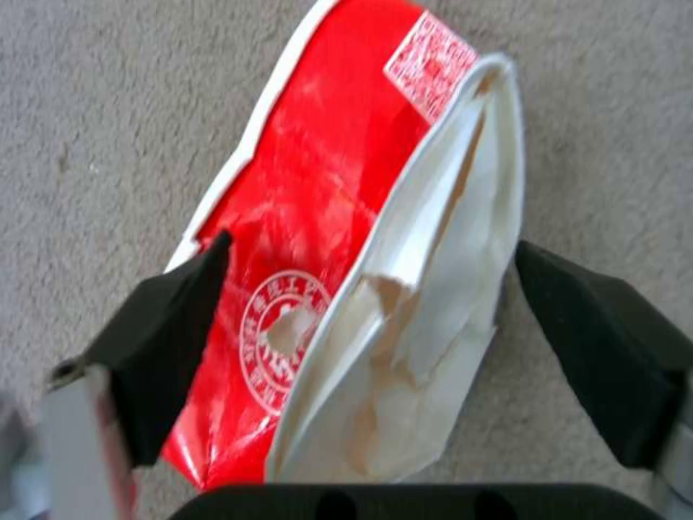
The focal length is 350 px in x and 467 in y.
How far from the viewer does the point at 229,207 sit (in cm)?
12.8

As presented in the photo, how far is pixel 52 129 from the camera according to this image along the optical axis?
0.162 metres

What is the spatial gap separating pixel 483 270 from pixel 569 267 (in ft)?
0.076

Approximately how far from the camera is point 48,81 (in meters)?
0.167

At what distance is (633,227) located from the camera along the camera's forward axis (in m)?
0.130

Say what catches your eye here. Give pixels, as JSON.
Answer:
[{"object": "red-and-white crumpled paper carton", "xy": [346, 274]}]

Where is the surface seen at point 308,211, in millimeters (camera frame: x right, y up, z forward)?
(-14, 13, 124)

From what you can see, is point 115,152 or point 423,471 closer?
point 423,471

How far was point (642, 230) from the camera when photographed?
0.424 feet

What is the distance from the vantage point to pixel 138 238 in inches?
5.92

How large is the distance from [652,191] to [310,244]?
0.128 metres

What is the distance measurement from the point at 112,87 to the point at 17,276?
0.245 ft

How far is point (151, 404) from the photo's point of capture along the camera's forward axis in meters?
0.078

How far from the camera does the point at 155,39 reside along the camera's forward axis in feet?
0.542

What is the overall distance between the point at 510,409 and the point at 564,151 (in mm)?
78

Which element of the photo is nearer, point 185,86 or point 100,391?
point 100,391

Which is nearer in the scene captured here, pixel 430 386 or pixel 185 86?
pixel 430 386

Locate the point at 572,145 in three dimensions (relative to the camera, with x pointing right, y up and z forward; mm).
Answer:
(88, 34, 137)
